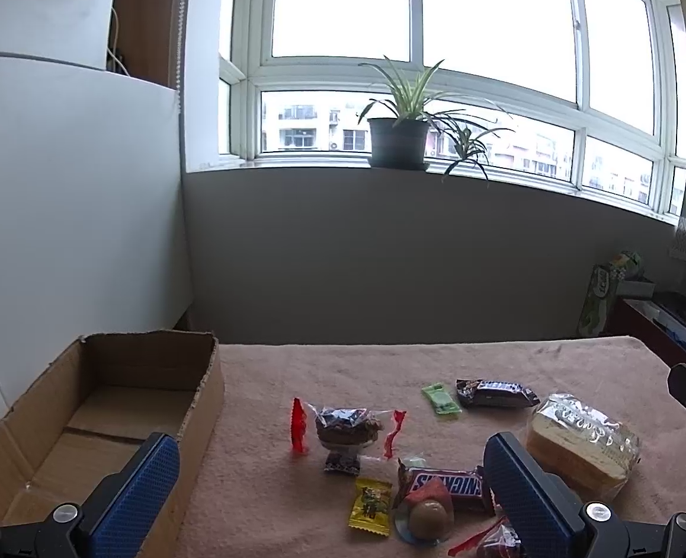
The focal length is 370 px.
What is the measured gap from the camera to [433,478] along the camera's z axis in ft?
0.700

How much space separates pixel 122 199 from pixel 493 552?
0.650 m

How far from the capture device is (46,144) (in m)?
0.305

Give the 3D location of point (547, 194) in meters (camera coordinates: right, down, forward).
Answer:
(0.529, -0.236, 0.828)

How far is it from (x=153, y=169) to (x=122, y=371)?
1.492 feet

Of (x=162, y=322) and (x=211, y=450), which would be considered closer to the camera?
(x=211, y=450)

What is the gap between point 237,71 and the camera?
3.881 ft

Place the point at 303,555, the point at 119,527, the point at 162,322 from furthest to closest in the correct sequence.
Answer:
the point at 162,322 → the point at 303,555 → the point at 119,527

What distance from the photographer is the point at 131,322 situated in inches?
21.50

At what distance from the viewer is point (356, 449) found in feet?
0.837

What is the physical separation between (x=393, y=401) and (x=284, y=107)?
4.751ft

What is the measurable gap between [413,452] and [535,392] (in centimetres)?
17.4

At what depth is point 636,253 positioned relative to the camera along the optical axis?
82.0cm

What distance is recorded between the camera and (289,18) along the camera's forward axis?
1.285m

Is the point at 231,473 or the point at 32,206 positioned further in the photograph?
the point at 32,206

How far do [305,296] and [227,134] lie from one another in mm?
884

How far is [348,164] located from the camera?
2.715ft

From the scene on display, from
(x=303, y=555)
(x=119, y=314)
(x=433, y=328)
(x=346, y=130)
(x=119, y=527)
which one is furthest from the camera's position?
(x=346, y=130)

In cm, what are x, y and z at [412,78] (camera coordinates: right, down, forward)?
(30.0, -88.1, 140.0)

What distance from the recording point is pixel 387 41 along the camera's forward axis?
1.350 m

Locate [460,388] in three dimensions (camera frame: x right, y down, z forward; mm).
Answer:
(123, 111, 352)

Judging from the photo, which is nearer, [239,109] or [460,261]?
[460,261]

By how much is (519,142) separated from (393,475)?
1735mm
